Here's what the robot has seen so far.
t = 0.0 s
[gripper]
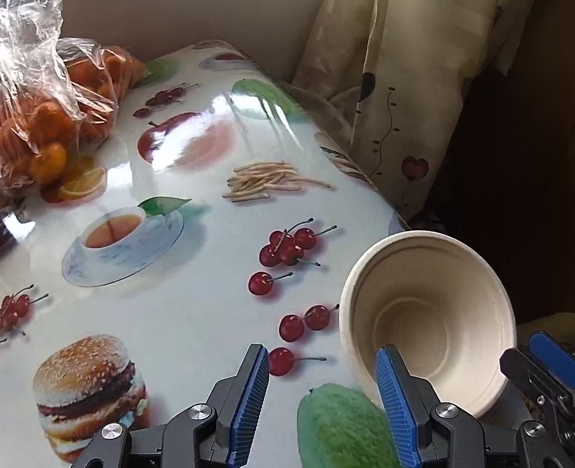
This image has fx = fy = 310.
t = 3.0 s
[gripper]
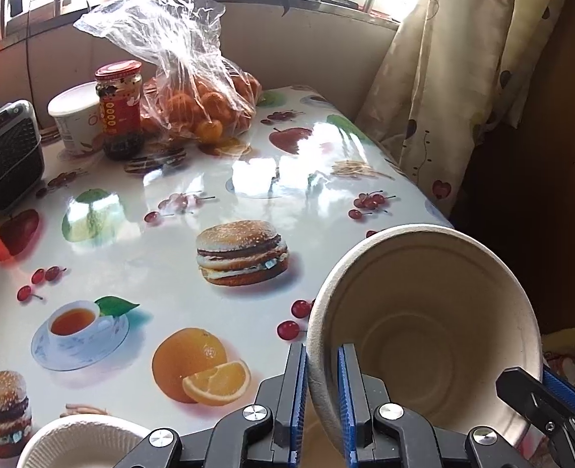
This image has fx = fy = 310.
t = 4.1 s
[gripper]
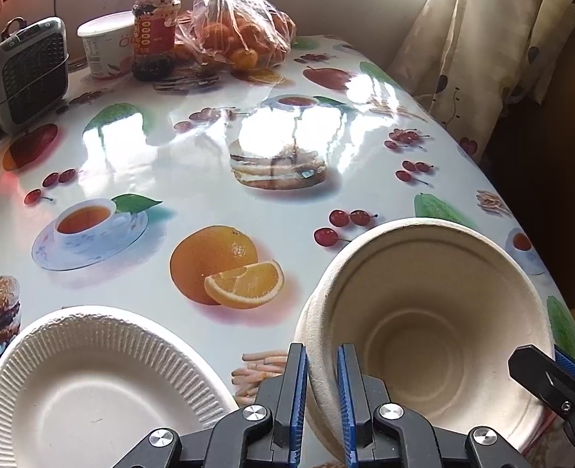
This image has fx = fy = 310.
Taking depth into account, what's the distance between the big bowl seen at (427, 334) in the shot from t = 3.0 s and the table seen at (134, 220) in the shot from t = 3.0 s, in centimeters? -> 31.1
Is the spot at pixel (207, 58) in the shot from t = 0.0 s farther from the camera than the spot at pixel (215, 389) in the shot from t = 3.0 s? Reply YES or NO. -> YES
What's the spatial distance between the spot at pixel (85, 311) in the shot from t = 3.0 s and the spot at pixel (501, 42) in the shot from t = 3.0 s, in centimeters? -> 76.8
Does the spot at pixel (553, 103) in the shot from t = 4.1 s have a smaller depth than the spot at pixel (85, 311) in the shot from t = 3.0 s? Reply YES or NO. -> NO
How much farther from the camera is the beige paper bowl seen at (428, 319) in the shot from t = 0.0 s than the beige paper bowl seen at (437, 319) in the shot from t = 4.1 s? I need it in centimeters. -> 5.1
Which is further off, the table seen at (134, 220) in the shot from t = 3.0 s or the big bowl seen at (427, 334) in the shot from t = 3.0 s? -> table
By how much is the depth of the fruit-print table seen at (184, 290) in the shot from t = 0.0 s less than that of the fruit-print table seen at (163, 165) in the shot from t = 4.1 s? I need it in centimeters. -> 5.7
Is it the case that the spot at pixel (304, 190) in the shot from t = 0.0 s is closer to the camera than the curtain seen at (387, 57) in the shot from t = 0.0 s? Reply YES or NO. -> YES
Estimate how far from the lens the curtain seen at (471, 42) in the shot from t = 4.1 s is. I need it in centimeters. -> 43.1
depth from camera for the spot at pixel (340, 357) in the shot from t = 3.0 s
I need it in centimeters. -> 10.6
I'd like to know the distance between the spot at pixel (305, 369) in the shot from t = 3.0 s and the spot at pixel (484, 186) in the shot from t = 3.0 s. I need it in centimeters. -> 104.0
